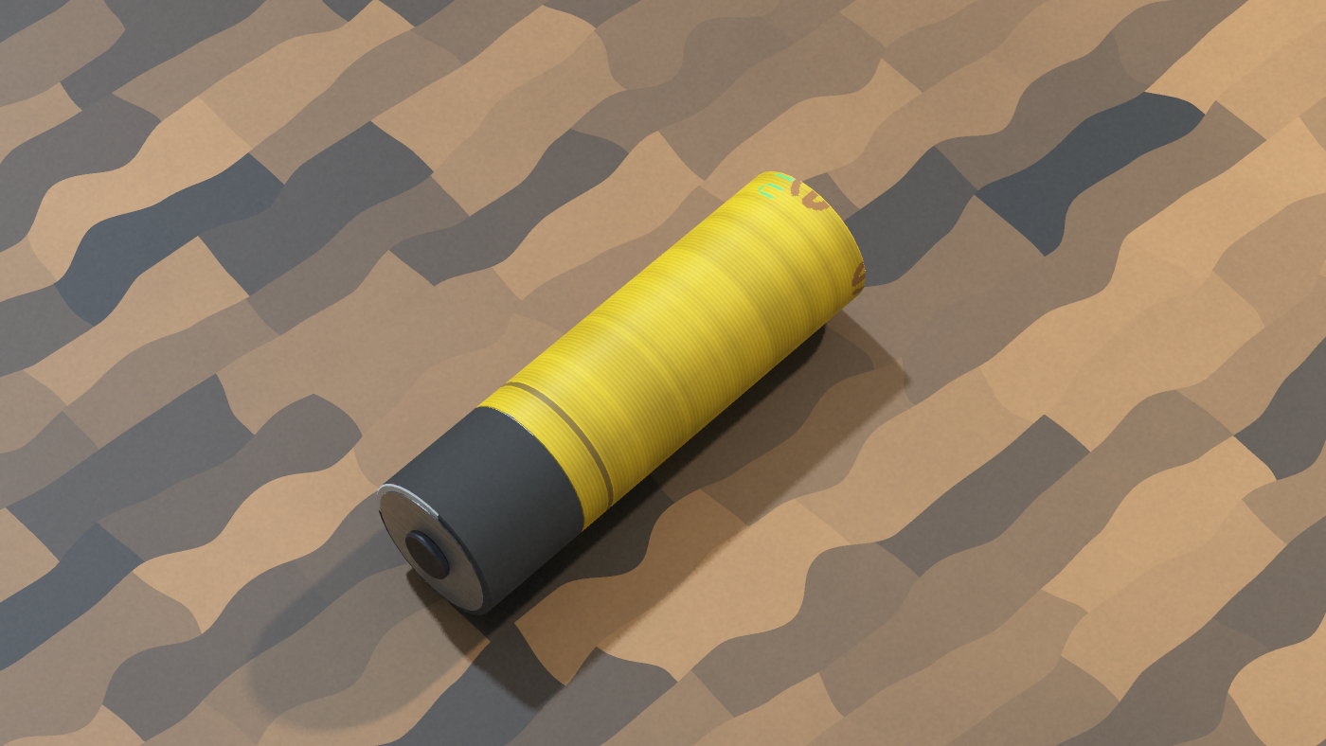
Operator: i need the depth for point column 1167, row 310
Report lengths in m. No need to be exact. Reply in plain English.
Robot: The camera is separated from point column 1167, row 310 by 0.49 metres.
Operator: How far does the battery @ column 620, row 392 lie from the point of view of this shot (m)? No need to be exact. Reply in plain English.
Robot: The depth of the battery @ column 620, row 392 is 0.46 metres.
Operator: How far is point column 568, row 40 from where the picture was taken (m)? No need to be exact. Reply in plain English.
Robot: Point column 568, row 40 appears at a camera distance of 0.52 metres.
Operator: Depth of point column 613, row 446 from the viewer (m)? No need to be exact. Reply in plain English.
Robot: The camera sees point column 613, row 446 at a depth of 0.46 metres.
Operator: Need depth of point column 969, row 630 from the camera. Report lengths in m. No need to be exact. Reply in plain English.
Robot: Measured from the camera, point column 969, row 630 is 0.47 metres away.
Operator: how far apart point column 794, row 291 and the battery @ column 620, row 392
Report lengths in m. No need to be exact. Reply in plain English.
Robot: The battery @ column 620, row 392 lies at a distance from point column 794, row 291 of about 0.03 metres.
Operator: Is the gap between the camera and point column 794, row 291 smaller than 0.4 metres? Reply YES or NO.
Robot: NO
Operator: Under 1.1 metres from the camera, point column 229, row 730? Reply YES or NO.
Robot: YES
